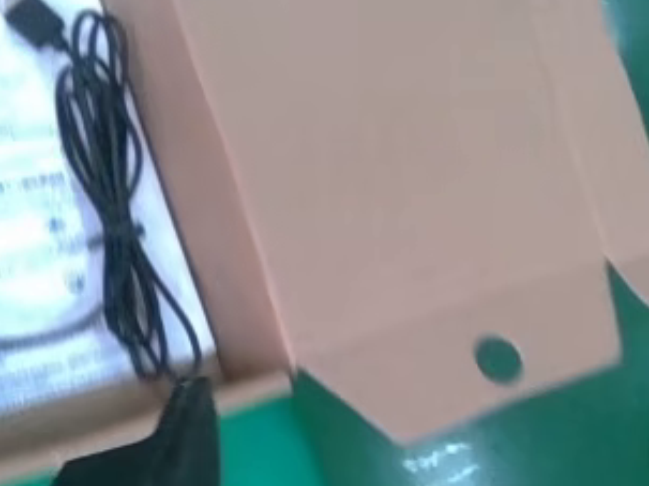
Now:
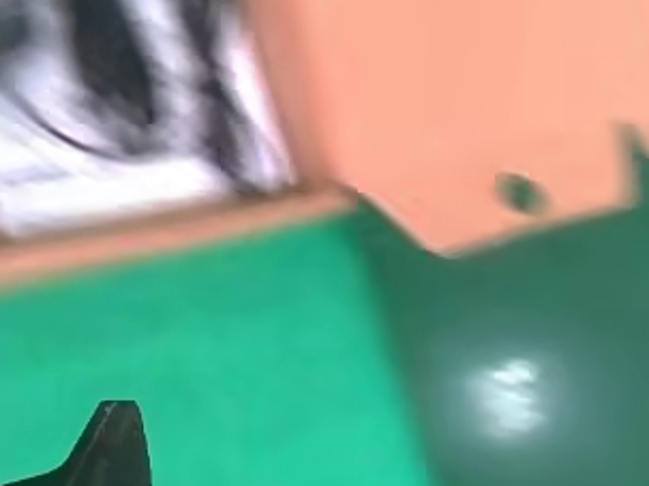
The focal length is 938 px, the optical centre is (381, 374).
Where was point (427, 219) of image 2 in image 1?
[385, 402]
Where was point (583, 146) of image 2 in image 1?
[565, 297]
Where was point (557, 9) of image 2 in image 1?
[524, 142]
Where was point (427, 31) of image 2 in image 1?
[377, 176]
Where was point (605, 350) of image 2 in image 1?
out of view
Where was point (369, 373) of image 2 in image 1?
out of view
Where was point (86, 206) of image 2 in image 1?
out of view
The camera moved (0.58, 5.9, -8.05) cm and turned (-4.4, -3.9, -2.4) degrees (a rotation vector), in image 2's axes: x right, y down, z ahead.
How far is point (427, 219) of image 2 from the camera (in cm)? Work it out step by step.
Match in image 1: (385, 402)
Lens distortion: small
Without the rotation = (385, 402) rotated by (4.4, 3.9, 2.4) degrees = (449, 331)
Parallax in y = 331 - 219 = 112 px
Pixels from centre = 331 - 374 = -43 px
Depth = (focal length × move down - pixels from centre × move ahead) / parallax = (938 × 5.9 - (-43) × (-8.05)) / 112 = (5534.2 - 346.15) / 112 = 5188.05 / 112 = 46.3 cm
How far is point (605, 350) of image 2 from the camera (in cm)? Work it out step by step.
Match in image 1: out of view, so can't triangulate
Depth by eye ≈ 58.7 cm
